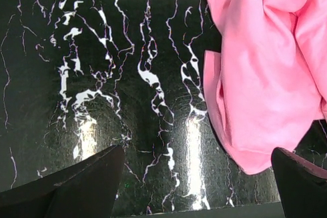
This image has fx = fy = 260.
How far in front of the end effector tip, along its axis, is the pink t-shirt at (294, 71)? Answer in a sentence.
The approach-axis offset between the TCP and the pink t-shirt at (294, 71) is 194 millimetres.
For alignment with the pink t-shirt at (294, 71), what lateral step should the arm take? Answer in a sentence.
The left-right offset of the pink t-shirt at (294, 71) with respect to the end effector is 126 millimetres to the right.
